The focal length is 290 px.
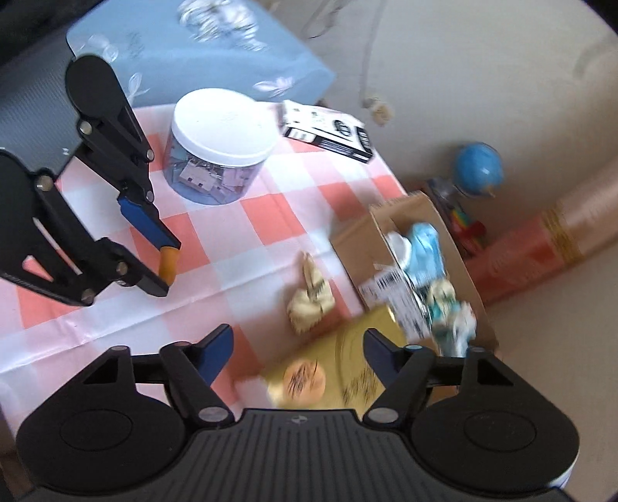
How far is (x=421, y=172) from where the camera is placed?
1175mm

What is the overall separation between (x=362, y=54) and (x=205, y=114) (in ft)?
4.409

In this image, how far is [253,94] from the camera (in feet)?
2.320

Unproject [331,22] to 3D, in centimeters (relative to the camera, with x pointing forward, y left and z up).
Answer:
(112.4, -16.6, 130.3)

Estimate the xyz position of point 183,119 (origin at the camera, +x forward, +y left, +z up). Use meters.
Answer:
(0.202, 0.098, 0.122)

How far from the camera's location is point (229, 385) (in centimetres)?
20.5

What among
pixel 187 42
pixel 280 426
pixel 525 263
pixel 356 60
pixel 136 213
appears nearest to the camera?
pixel 280 426

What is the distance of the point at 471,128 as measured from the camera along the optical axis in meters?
0.932

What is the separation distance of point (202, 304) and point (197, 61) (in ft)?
1.996

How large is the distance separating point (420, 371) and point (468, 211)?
4.051 feet

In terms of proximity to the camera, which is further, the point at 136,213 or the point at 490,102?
the point at 490,102

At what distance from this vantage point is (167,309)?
20.5 cm

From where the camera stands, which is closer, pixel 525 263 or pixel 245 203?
pixel 245 203

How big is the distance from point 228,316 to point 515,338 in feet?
1.954

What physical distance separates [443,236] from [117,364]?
0.366 m

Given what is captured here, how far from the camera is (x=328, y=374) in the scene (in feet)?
0.600

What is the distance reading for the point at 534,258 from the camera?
1.978 ft

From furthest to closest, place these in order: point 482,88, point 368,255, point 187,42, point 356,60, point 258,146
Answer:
point 356,60 > point 482,88 > point 187,42 > point 368,255 > point 258,146

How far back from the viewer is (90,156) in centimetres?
11.7

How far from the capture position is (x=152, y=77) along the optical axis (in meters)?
0.481

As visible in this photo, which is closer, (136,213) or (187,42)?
(136,213)

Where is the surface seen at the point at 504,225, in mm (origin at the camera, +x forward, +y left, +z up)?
(972, -846, 168)

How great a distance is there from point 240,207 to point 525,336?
602 mm
